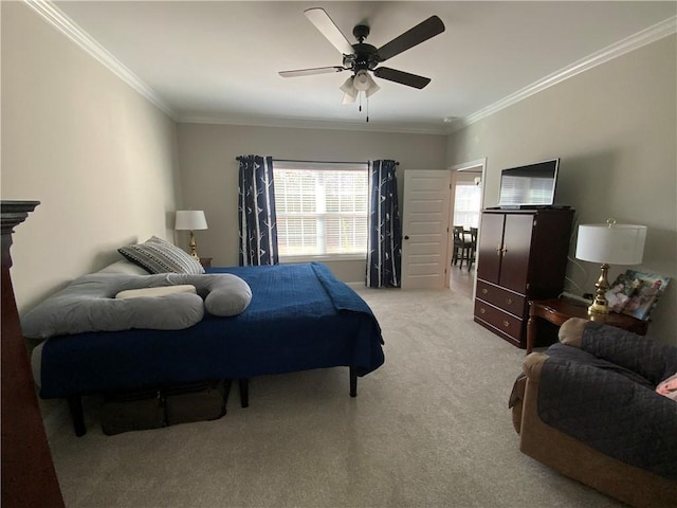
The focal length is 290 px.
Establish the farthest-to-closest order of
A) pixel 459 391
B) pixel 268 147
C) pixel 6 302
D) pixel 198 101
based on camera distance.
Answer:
1. pixel 268 147
2. pixel 198 101
3. pixel 459 391
4. pixel 6 302

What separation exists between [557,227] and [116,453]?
141 inches

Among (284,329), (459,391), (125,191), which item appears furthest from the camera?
(125,191)

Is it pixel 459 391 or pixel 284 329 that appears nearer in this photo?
pixel 284 329

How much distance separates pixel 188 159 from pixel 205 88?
4.27 ft

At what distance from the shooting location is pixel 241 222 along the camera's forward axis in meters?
4.22

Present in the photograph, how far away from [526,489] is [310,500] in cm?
103

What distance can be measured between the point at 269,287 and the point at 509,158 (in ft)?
10.1

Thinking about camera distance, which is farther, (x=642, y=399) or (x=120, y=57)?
(x=120, y=57)

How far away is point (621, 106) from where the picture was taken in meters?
2.27

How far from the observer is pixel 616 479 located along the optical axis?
1.27 metres

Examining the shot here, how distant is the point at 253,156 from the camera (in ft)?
13.5

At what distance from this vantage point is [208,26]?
1.97 meters

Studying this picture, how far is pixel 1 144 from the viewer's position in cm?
146

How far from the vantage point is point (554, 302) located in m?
2.56

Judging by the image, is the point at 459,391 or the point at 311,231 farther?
the point at 311,231

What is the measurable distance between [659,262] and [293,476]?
9.22ft

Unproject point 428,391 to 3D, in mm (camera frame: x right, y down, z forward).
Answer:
(663, 1005, 2141)

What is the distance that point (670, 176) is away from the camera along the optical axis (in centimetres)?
201

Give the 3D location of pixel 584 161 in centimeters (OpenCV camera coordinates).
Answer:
(217, -82, 257)

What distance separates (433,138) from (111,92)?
4.12m

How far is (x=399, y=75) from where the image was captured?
2.09 m

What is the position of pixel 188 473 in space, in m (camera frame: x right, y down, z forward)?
(-0.76, 1.11, 1.47)
